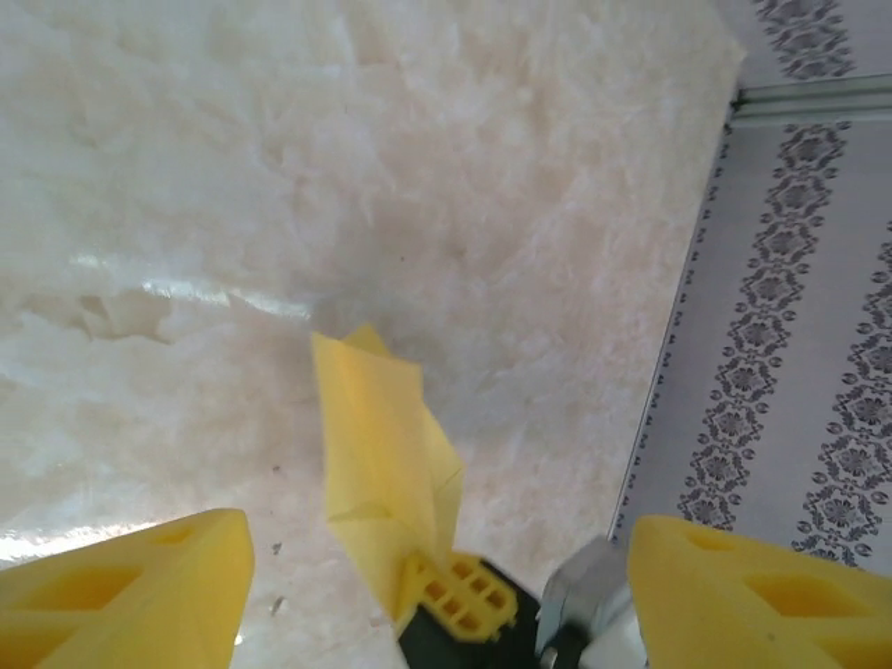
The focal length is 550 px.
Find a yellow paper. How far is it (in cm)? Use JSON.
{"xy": [395, 467], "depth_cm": 25.5}
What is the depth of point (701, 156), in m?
0.631
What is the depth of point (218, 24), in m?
0.254
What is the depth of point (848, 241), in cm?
63.8
